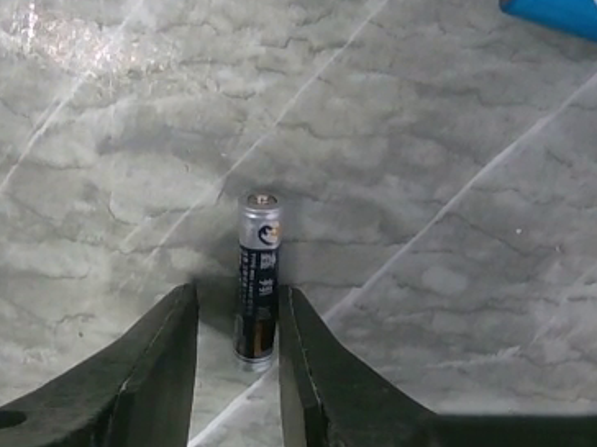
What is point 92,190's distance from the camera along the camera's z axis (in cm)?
14.0

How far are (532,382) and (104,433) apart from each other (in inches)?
4.72

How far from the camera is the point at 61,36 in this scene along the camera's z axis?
124mm

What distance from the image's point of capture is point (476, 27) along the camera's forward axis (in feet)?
0.399

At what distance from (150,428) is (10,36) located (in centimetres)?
8.3

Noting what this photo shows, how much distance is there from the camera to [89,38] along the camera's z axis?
0.408ft

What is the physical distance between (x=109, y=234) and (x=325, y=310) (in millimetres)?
53

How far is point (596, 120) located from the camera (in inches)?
5.08

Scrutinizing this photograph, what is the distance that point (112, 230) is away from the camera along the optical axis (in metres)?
0.144

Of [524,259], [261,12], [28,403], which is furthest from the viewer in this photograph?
[524,259]

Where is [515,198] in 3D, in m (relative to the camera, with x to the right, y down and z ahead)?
(0.045, -0.005, 0.137)

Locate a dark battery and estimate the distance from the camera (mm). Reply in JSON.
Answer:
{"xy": [258, 279], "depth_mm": 142}

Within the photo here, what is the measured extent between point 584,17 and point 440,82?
2.7 cm

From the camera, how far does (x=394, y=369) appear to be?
6.25 inches

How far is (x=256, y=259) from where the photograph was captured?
0.457 feet

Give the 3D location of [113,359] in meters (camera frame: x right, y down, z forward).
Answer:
(-0.028, 0.021, 0.097)

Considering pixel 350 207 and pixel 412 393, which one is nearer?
pixel 350 207
